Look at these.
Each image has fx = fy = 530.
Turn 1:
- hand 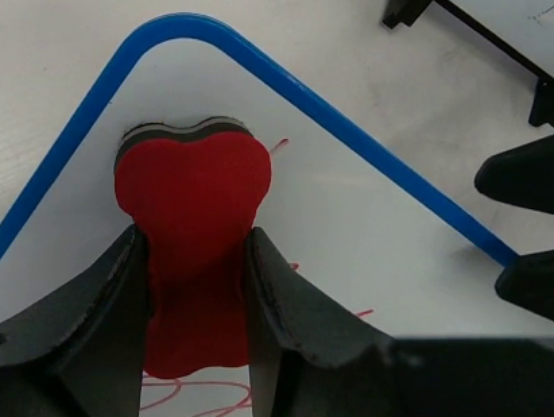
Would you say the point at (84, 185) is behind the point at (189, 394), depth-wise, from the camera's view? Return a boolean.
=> False
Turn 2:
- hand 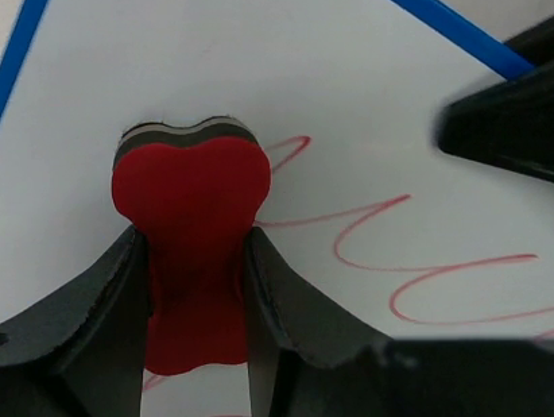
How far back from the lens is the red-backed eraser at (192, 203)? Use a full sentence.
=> In camera coordinates, the red-backed eraser at (192, 203) has a depth of 5.1 inches.
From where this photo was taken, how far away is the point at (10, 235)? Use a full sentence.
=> The point at (10, 235) lies at roughly 6.4 inches from the camera.
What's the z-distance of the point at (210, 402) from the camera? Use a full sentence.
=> The camera sees the point at (210, 402) at a depth of 7.6 inches.
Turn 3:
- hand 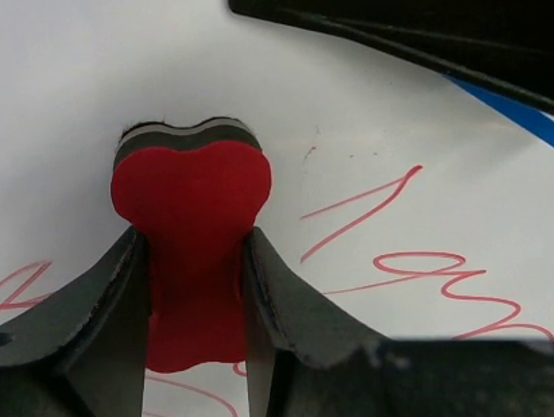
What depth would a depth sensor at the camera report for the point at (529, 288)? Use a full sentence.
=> The point at (529, 288) sits 7.0 inches from the camera.
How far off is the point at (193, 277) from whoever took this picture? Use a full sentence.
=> From the lens, the point at (193, 277) is about 5.7 inches away.
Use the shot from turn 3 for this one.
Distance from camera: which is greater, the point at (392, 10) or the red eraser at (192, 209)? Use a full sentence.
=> Of the point at (392, 10) and the red eraser at (192, 209), the one with the larger depth is the red eraser at (192, 209).
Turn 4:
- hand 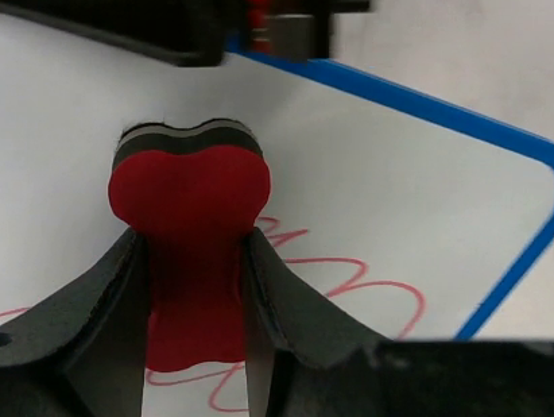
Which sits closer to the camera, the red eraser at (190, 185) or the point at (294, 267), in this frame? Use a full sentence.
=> Of the red eraser at (190, 185) and the point at (294, 267), the one in front from the camera's view is the red eraser at (190, 185).
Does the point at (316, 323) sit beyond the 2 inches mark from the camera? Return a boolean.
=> True
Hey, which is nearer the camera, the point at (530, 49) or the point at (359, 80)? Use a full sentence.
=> Comparing how far the point at (530, 49) and the point at (359, 80) are from the camera, the nearer is the point at (359, 80).
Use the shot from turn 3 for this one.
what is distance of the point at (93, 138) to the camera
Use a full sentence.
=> The distance between the lens and the point at (93, 138) is 5.1 inches.
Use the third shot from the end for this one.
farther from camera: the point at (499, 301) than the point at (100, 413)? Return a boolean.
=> True
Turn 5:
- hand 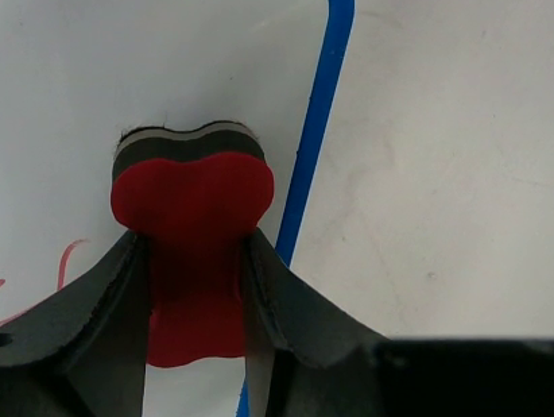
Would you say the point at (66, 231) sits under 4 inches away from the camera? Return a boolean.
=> False
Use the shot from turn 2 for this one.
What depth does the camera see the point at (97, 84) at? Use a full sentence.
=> The point at (97, 84) appears at a camera distance of 5.3 inches.
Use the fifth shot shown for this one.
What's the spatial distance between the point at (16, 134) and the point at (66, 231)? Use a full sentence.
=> The direct distance between the point at (16, 134) and the point at (66, 231) works out to 1.3 inches.
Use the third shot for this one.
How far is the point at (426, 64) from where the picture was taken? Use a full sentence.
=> The camera's distance to the point at (426, 64) comes out to 4.5 inches.
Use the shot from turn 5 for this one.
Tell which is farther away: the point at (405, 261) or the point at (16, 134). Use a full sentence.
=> Out of the point at (405, 261) and the point at (16, 134), the one further from the camera is the point at (405, 261).
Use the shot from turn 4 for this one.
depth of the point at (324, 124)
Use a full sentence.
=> The estimated depth of the point at (324, 124) from the camera is 5.1 inches.
